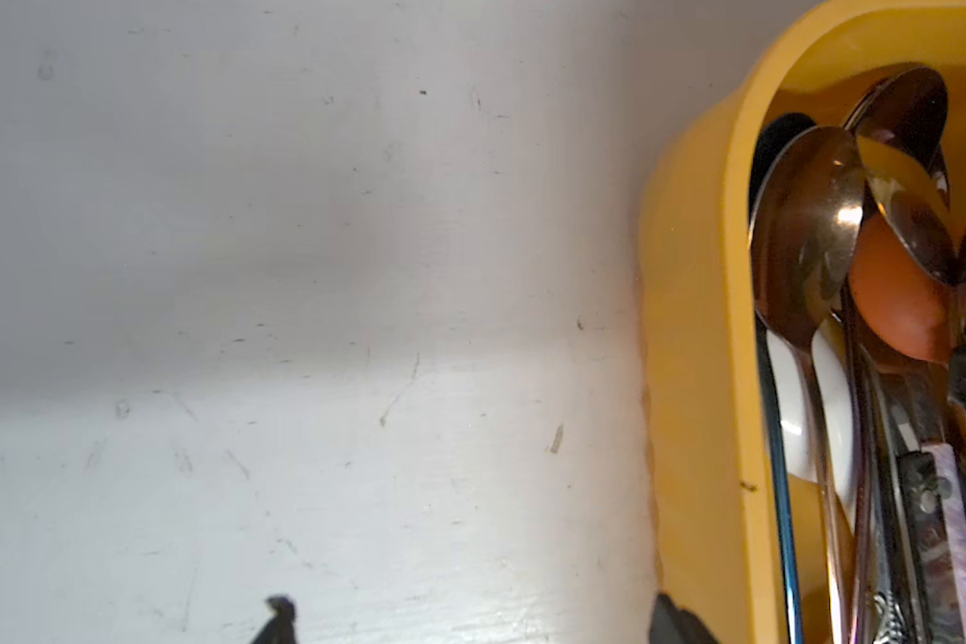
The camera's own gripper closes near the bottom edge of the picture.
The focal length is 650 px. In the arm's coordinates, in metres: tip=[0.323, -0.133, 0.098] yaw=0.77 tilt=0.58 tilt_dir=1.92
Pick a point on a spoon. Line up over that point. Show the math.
Spoon: at (810, 205)
Where the gripper would land: (398, 489)
Offset right in the picture ≈ 0.102 m
Offset up in the picture ≈ 0.071 m
Picture right, in the arm's axes = (cos(yaw), sin(yaw)) = (cos(0.77), sin(0.77)) = (0.718, 0.696)
Picture up, in the arm's axes = (-sin(yaw), cos(yaw)) = (-0.696, 0.718)
Move = offset right · picture right + offset up · picture up = 0.102 · (0.718, 0.696) + 0.071 · (-0.696, 0.718) = (0.024, 0.122) m
Goal = tip + move = (0.323, -0.133) + (0.024, 0.122) = (0.347, -0.011) m
Length of the move = √(0.024² + 0.122²) = 0.124 m
Already lined up (within 0.02 m)? 0.124 ≥ 0.02, so no
